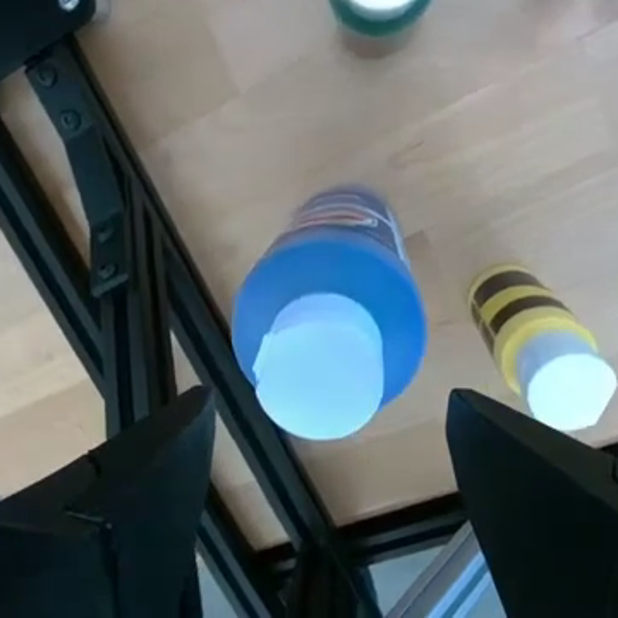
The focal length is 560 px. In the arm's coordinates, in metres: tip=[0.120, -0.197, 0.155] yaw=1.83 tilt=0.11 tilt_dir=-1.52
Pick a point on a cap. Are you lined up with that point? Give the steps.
Cap: at (320, 352)
Where the gripper would land: (330, 389)
Gap right in the image ≈ -0.002 m
Gap up in the image ≈ 0.007 m
Image right, in the arm's axes = (cos(yaw), sin(yaw)) = (cos(1.83), sin(1.83)) = (-0.256, 0.967)
Image up, in the arm's axes = (-sin(yaw), cos(yaw)) = (-0.967, -0.256)
Move = gap right × image right + gap up × image up = -0.002 × (-0.256, 0.967) + 0.007 × (-0.967, -0.256) = (-0.006, -0.004) m
Target = tip + move = (0.120, -0.197) + (-0.006, -0.004) = (0.114, -0.201) m
Distance to move = √((-0.006)² + (-0.004)²) = 0.007 m
Lined up (within 0.02 m)? 0.007 < 0.02, so yes
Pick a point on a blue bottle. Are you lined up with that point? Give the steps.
Blue bottle: at (328, 320)
Where the gripper would land: (330, 389)
Gap right in the image ≈ -0.001 m
Gap up in the image ≈ 0.013 m
Image right, in the arm's axes = (cos(yaw), sin(yaw)) = (cos(1.83), sin(1.83)) = (-0.256, 0.967)
Image up, in the arm's axes = (-sin(yaw), cos(yaw)) = (-0.967, -0.256)
Move = gap right × image right + gap up × image up = -0.001 × (-0.256, 0.967) + 0.013 × (-0.967, -0.256) = (-0.012, -0.004) m
Target = tip + move = (0.120, -0.197) + (-0.012, -0.004) = (0.108, -0.201) m
Distance to move = √((-0.012)² + (-0.004)²) = 0.013 m
Lined up (within 0.02 m)? 0.013 < 0.02, so yes
